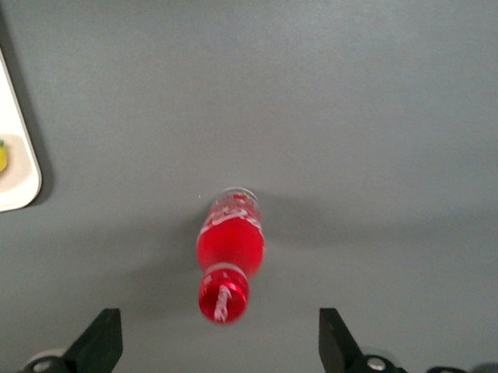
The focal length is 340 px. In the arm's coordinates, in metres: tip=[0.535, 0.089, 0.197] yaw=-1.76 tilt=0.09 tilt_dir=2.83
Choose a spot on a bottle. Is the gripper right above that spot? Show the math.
Bottle: at (230, 246)
Spot straight below the gripper: (217, 305)
Error right in the picture ≈ 0.005 m
Error up in the picture ≈ 0.012 m
Picture right, in the arm's axes = (cos(yaw), sin(yaw)) = (cos(-1.76), sin(-1.76)) = (-0.188, -0.982)
Picture up, in the arm's axes = (-sin(yaw), cos(yaw)) = (0.982, -0.188)
Move = error right × picture right + error up × picture up = 0.005 × (-0.188, -0.982) + 0.012 × (0.982, -0.188) = (0.011, -0.007) m
Target = tip + move = (0.535, 0.089) + (0.011, -0.007) = (0.546, 0.082) m
Length of the move = √(0.011² + (-0.007)²) = 0.013 m
Lined up (within 0.02 m)? 0.013 < 0.02, so yes
